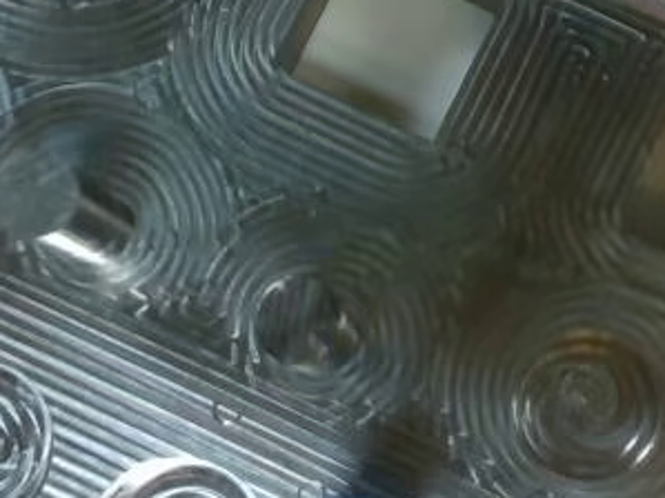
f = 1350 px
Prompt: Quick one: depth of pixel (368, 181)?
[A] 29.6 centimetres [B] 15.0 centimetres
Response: [A]

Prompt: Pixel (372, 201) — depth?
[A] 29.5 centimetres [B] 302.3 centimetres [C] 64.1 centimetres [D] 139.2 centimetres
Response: [A]

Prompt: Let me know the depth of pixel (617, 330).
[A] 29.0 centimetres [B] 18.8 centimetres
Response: [A]

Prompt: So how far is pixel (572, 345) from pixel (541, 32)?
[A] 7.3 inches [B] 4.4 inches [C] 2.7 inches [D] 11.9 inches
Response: [C]

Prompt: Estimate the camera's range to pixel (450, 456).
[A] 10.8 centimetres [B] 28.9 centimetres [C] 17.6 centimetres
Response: [B]

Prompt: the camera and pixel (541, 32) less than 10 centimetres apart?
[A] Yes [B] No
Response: [B]

